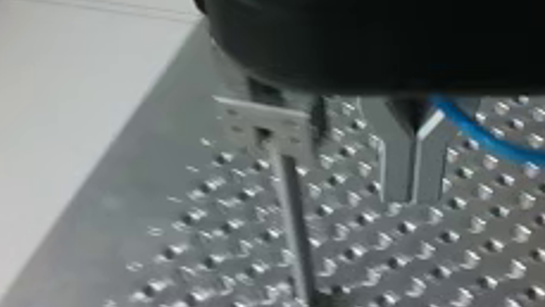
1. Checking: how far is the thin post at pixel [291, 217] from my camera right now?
0.26m
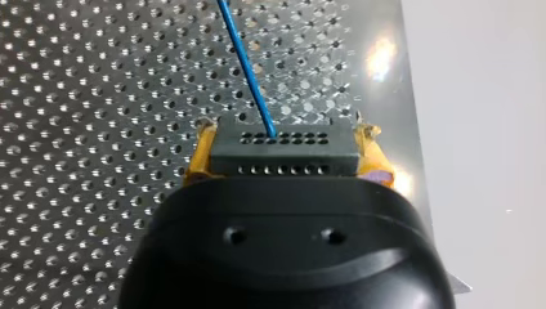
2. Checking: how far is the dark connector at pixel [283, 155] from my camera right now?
0.11m
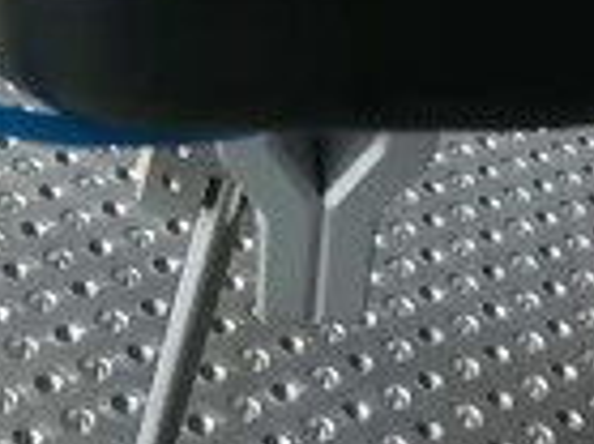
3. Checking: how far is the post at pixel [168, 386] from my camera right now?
0.25m
